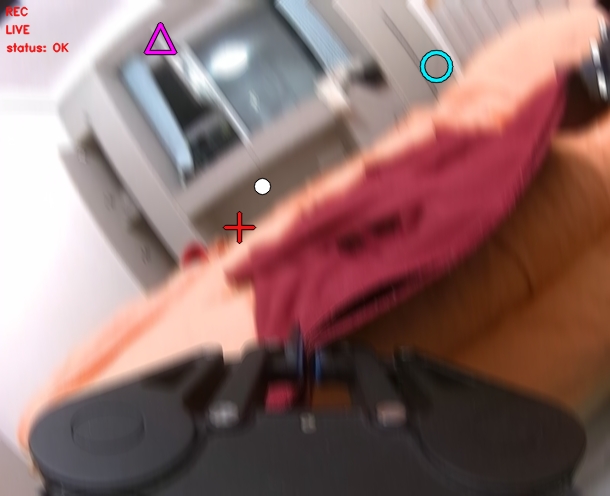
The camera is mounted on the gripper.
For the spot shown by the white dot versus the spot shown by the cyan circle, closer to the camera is the spot shown by the cyan circle.
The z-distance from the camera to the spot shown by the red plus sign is 2.6 m.
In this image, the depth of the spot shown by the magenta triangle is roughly 1.6 m.
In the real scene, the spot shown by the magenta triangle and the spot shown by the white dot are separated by 1.7 m, point to point.
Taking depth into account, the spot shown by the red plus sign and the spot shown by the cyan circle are 2.2 m apart.
